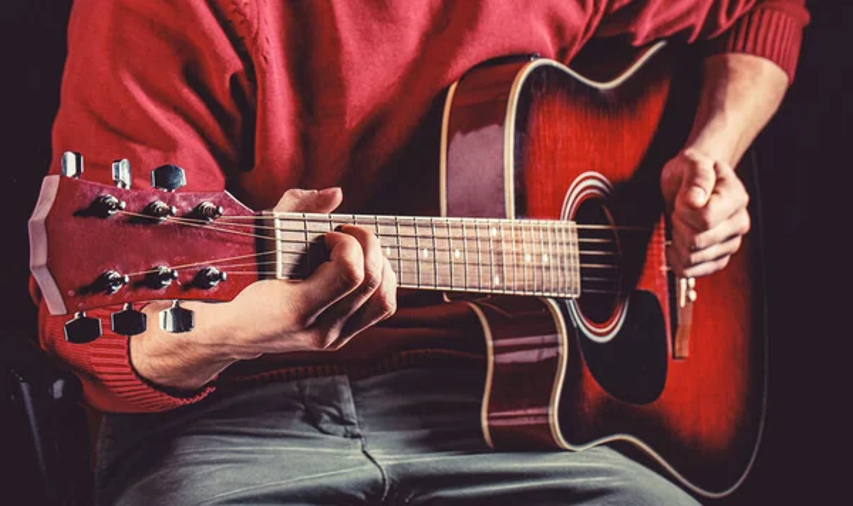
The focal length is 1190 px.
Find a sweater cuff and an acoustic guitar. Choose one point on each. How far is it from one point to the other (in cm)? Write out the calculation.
Sweater cuff: pixel (118, 374), depth ≈ 84.4 cm
Acoustic guitar: pixel (496, 255), depth ≈ 87.2 cm
Gap across the image ≈ 28.3 cm
Depth gap = 87.2 − 84.4 = 2.8 cm
Distance = √(gap across the image² + depth gap²) = √(28.3² + 2.8²) = 28.4 cm
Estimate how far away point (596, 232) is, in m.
0.98
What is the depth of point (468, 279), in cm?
85.2
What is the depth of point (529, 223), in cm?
89.6
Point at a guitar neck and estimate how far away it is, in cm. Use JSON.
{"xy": [444, 252], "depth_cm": 83.4}
